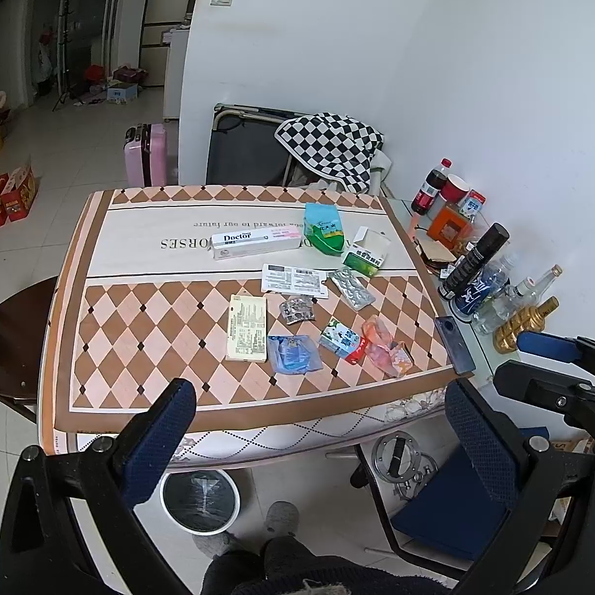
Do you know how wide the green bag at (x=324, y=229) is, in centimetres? 9.7 cm.
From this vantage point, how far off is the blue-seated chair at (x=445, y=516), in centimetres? 55.1 cm.
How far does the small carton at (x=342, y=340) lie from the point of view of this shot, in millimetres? 569 mm.
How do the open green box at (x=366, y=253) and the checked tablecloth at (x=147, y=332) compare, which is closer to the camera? The checked tablecloth.
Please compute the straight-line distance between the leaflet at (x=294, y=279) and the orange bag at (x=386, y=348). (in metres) 0.247 m.
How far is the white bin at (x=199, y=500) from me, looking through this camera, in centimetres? 79.8 cm.
